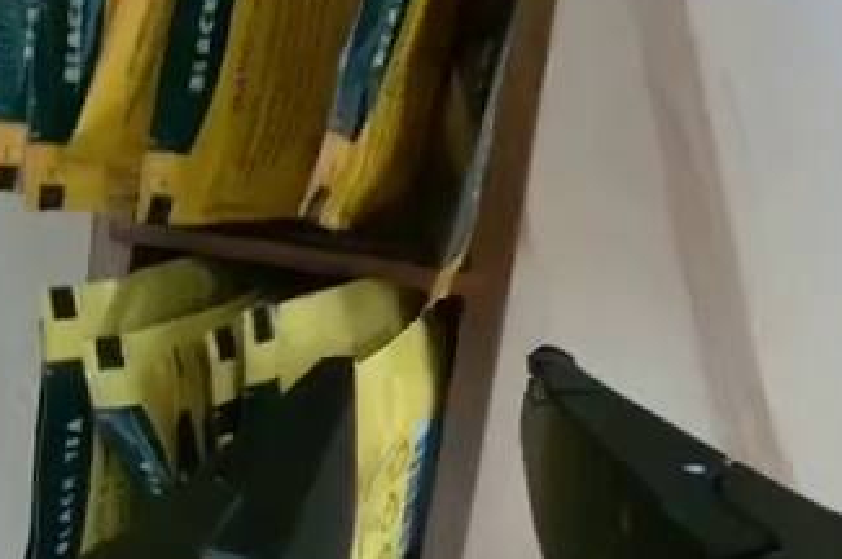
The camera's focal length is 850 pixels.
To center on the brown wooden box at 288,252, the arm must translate left.
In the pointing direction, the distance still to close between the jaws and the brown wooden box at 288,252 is 4 cm.
